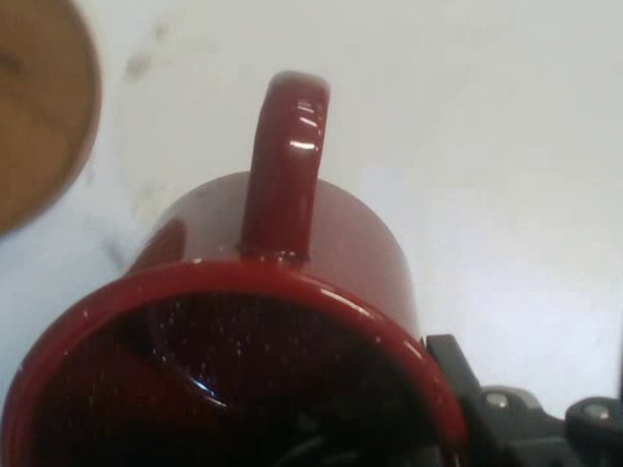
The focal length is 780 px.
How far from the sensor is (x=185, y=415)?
0.644ft

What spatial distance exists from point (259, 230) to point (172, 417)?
7.9cm

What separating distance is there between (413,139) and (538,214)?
65mm

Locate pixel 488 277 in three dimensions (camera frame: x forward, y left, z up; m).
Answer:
(0.348, -0.078, -0.019)

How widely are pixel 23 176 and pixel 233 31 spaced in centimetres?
11.4

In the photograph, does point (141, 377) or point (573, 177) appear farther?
point (573, 177)

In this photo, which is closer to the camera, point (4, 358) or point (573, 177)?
point (4, 358)

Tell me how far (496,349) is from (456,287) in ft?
0.103

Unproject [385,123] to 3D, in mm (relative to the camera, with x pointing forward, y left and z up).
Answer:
(358, -33, 50)

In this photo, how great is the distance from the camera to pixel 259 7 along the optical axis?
365 millimetres

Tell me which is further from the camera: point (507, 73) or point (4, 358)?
point (507, 73)

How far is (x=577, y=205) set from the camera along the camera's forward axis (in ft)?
1.178

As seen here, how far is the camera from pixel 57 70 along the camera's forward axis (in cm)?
34.4

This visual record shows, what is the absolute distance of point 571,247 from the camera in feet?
1.164

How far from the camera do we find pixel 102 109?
346 millimetres

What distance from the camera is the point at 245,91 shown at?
35.5 cm

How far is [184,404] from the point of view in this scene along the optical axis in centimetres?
19.9

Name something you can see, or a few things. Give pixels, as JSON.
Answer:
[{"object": "mug", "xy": [254, 382]}]
